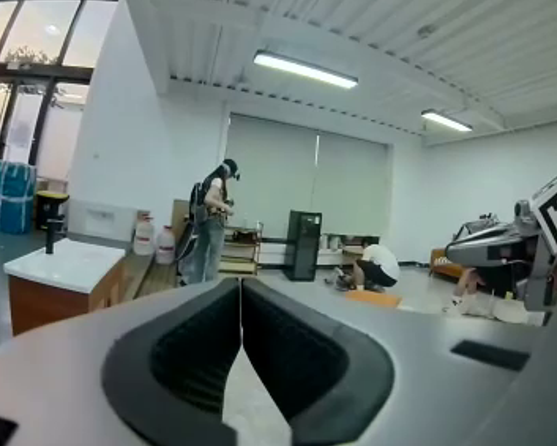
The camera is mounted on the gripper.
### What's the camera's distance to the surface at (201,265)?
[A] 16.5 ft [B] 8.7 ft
B

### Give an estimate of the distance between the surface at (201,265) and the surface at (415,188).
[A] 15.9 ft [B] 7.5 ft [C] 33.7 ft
A

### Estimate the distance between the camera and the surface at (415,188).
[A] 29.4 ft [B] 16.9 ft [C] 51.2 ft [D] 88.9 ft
B

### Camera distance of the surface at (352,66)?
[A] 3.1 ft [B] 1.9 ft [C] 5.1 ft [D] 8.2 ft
D

